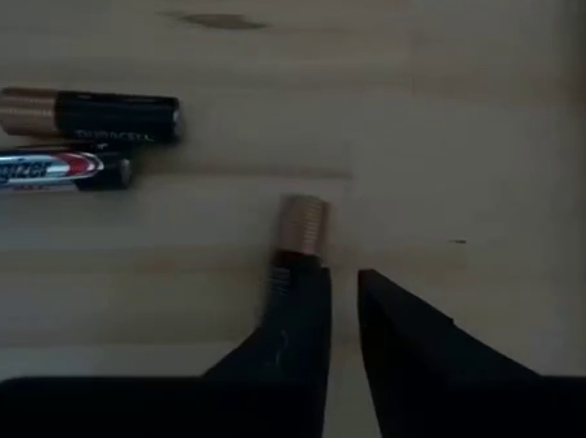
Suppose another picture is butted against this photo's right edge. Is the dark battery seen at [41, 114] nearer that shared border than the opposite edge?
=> no
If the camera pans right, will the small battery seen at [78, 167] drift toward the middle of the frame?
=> no
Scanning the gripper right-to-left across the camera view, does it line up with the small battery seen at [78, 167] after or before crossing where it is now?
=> after
